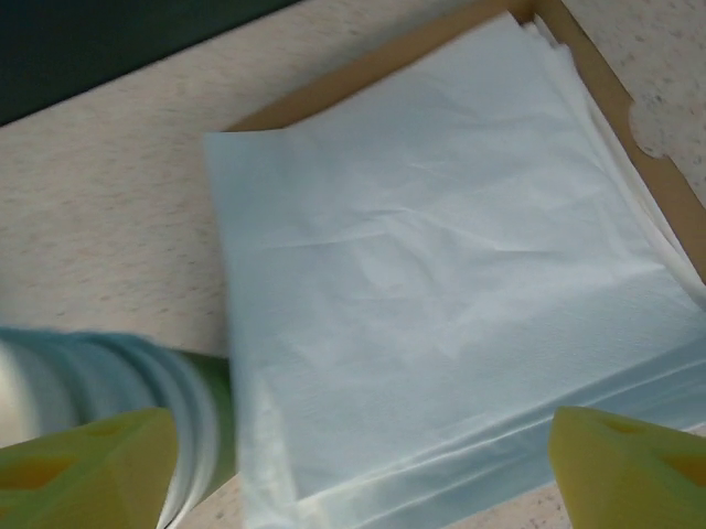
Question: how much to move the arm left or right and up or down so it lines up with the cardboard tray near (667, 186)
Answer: right by 15.0 centimeters, then up by 1.6 centimeters

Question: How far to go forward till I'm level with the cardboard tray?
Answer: 13.7 centimeters

